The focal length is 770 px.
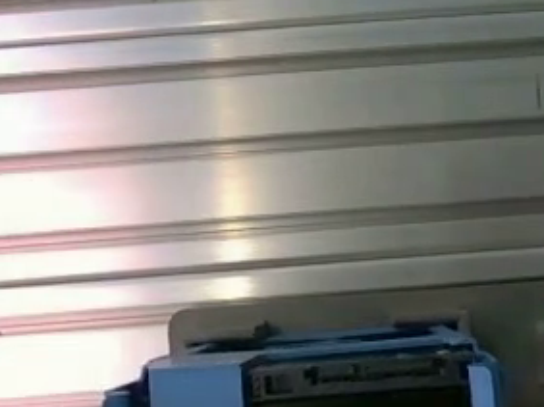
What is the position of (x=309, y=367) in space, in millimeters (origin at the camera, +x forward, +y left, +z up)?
(221, -11, -48)

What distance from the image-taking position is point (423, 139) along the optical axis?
381 mm

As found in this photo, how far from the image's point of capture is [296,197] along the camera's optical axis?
0.384 m

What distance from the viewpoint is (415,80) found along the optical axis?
0.383 m

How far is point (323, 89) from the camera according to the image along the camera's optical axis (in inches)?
15.29

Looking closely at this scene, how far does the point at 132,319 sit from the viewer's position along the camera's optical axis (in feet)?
1.274

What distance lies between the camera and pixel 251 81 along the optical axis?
0.393 metres

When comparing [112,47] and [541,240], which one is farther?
[112,47]

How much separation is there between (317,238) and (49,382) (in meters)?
0.149

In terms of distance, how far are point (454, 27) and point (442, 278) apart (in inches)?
4.99

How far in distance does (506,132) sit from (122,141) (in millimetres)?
192

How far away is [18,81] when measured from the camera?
1.343 feet

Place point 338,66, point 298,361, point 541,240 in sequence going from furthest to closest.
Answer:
point 338,66 → point 541,240 → point 298,361

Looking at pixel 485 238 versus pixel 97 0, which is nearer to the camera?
pixel 485 238

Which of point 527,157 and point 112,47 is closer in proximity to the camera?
point 527,157

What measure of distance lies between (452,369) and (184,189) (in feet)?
0.680

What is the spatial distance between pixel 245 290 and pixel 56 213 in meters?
0.102

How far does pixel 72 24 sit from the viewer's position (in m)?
0.408

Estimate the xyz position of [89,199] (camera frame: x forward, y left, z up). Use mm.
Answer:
(397, 89, 1)

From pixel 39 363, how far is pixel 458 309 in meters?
0.207

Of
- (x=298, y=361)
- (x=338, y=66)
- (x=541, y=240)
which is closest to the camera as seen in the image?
(x=298, y=361)

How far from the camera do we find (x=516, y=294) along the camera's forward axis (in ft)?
1.185

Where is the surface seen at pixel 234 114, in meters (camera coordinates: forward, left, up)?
(0.393, 0.018, 0.044)
